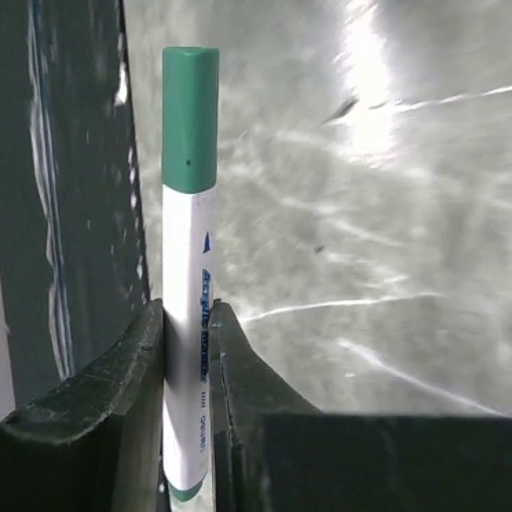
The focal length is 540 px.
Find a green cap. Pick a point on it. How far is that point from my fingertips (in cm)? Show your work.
Where the fingertips would meet: pixel (187, 314), depth ~ 14.9 cm
Green cap: pixel (189, 65), depth ~ 11.3 cm
Forward = object depth - fingertip depth = 11.3 - 14.9 = -3.6 cm
Right of the fingertips ~ 0.2 cm
Down from the fingertips ~ -5.7 cm
Straight-line distance = sqrt(forward**2 + right**2 + down**2) = sqrt((-3.6)**2 + 0.2**2 + (-5.7)**2) = 6.7 cm
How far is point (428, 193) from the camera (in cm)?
21.6
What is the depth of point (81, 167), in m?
0.31
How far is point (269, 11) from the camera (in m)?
0.25
